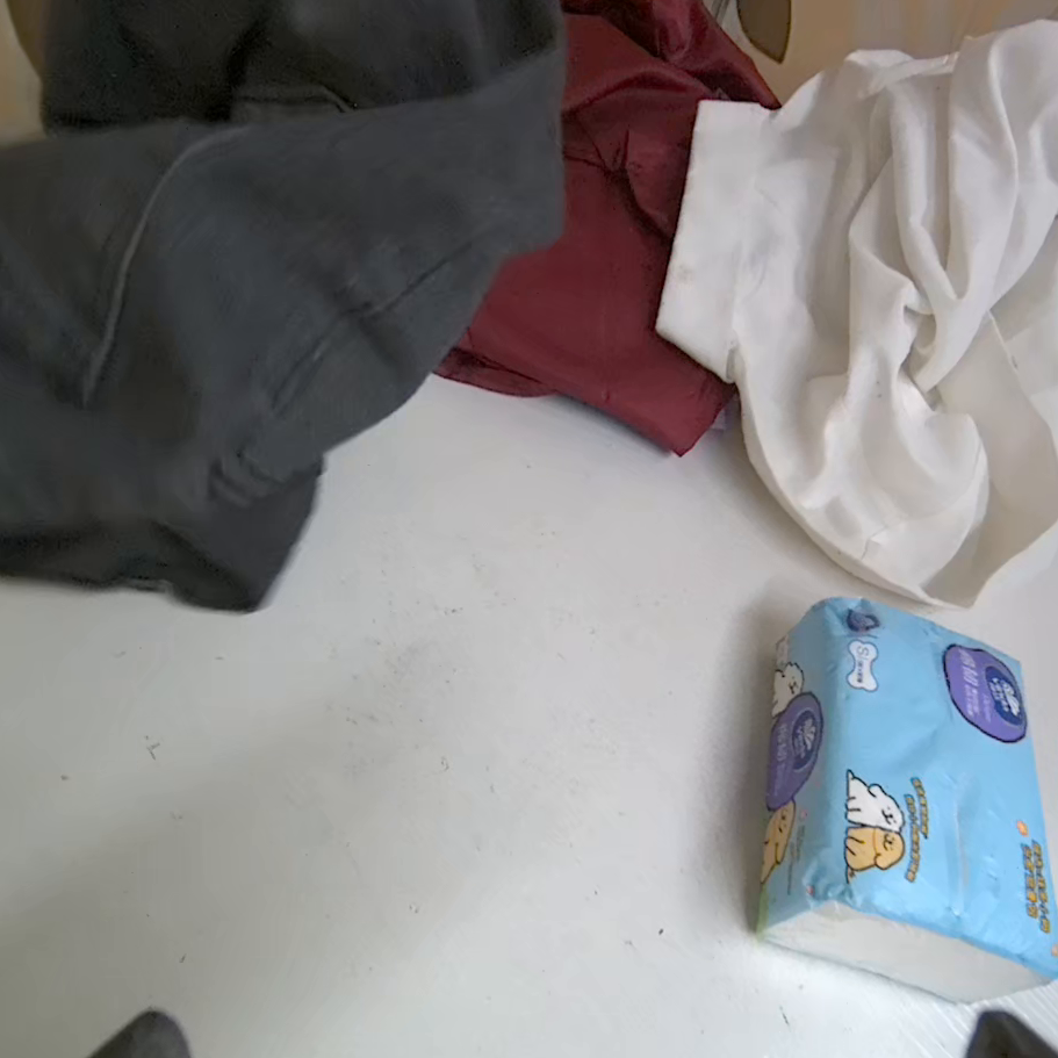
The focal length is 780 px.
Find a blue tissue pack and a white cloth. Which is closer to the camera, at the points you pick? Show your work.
Blue tissue pack: at (904, 843), depth ≈ 28.3 cm
White cloth: at (912, 224), depth ≈ 41.6 cm
Depths: 28.3 < 41.6
Closer: blue tissue pack
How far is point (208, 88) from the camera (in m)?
0.265
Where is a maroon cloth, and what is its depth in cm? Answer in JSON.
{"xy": [563, 336], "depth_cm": 45.3}
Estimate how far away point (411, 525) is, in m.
0.378
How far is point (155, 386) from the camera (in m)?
0.236
